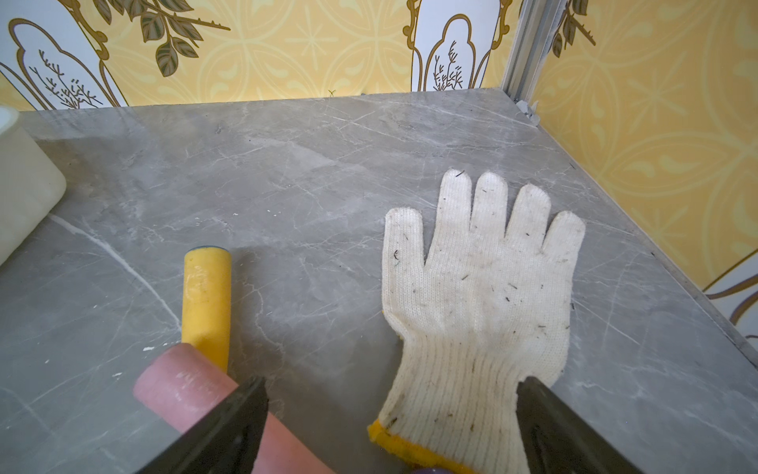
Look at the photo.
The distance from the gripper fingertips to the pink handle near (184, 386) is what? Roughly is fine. 87 mm
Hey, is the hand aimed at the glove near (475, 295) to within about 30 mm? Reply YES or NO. NO
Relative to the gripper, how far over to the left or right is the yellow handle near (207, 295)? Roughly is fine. left by 102 mm
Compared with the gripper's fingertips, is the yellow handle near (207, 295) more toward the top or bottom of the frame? top
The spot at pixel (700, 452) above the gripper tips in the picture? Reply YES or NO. NO
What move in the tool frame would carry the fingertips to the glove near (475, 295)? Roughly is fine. right by 62 mm, down by 27 mm and forward by 85 mm
